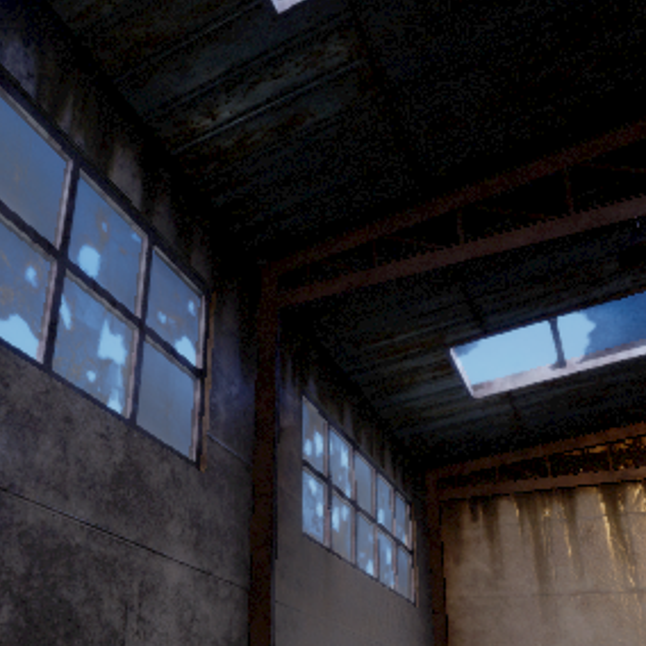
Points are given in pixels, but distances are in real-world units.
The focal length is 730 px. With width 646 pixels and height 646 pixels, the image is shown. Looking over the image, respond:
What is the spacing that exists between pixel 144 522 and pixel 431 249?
4.52m

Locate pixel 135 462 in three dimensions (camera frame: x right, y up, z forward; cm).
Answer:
(-157, -118, 583)

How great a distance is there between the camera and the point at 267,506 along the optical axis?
7.64m

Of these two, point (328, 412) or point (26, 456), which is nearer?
point (26, 456)

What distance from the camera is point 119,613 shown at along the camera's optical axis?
5.15 metres

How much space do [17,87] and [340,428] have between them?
699cm

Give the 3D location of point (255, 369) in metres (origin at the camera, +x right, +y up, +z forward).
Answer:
(-0.81, -0.59, 8.55)

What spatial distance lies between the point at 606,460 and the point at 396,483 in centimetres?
424

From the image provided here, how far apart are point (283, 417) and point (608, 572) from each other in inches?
319

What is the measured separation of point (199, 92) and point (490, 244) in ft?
11.0

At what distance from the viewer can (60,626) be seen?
4.52 metres

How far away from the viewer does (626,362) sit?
1260 cm

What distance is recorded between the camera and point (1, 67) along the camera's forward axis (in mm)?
5490

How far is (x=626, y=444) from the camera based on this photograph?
1458 centimetres

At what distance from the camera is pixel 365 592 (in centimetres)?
1058

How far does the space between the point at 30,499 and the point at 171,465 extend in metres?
1.88

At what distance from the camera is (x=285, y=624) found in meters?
7.82

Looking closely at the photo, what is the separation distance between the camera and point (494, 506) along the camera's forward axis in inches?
589

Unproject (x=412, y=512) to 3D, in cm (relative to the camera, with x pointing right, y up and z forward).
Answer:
(173, -380, 1424)
